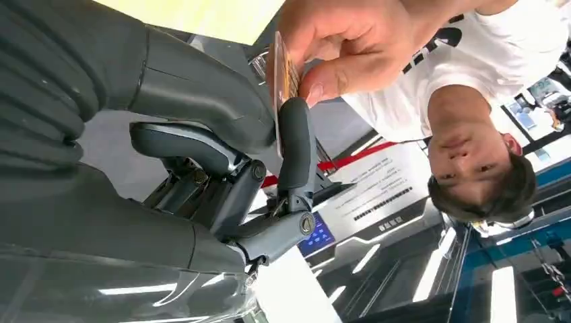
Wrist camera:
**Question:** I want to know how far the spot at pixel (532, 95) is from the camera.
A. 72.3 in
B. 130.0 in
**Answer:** B. 130.0 in

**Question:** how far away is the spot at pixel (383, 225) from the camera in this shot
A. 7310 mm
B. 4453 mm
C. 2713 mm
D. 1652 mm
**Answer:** A. 7310 mm

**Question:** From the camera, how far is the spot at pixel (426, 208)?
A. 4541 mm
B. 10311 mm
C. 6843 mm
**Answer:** C. 6843 mm

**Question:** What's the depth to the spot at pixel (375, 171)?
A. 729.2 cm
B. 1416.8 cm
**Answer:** A. 729.2 cm

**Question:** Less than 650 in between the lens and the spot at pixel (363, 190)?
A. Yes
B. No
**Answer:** A. Yes

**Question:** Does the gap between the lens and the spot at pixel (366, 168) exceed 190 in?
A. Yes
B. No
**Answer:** A. Yes

